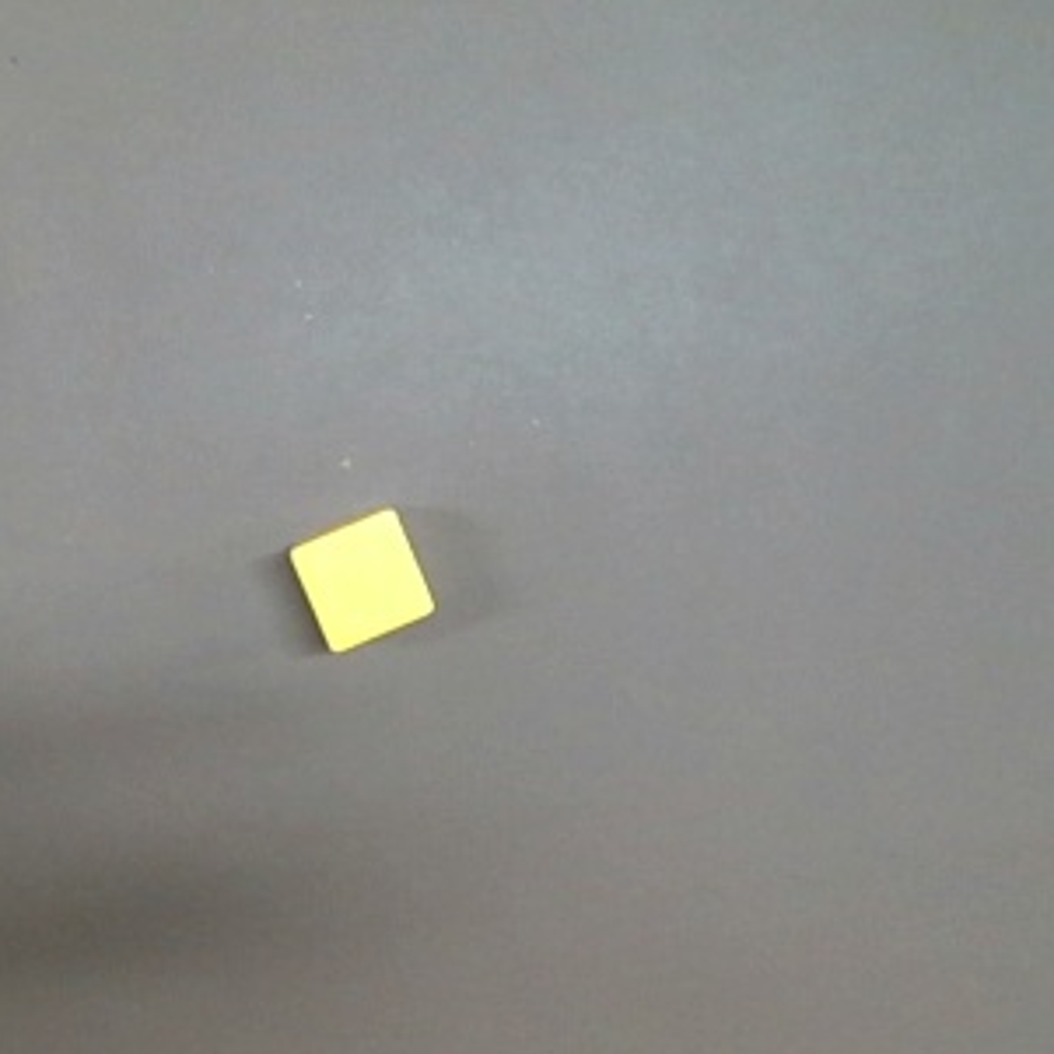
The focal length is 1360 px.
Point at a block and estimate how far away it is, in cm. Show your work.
Location: (362, 579)
Edges: (302, 607), (417, 556)
Size in pixels = sqrt((417 - 302)^2 + (607 - 556)^2) = 126 px
True size: about 5.6 cm
Distance from the camera = focal length * true size / size in pixels = 1360 * 5.6 / 126 = 60.4 cm
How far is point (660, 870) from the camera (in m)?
0.670
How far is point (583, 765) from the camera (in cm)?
65.9
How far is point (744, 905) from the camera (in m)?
0.672
